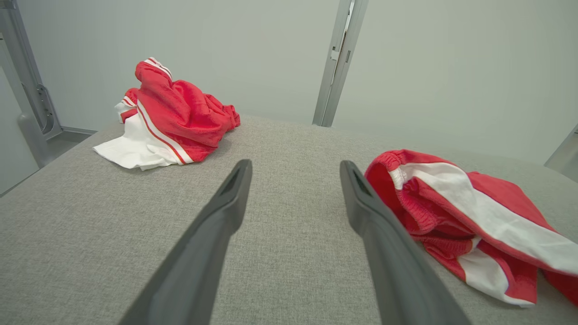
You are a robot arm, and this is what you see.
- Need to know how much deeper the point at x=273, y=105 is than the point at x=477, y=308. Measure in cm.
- by 58.2 cm
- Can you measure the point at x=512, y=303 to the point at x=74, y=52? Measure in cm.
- 113.4 cm or so.
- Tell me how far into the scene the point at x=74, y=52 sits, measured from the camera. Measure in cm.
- 68.2 cm from the camera.
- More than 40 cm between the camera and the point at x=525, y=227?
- no
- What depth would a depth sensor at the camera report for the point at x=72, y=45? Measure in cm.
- Somewhere near 67.0 cm.
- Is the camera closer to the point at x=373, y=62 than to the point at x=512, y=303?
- no
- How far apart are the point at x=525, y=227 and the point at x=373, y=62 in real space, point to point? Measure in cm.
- 61.8 cm or so.
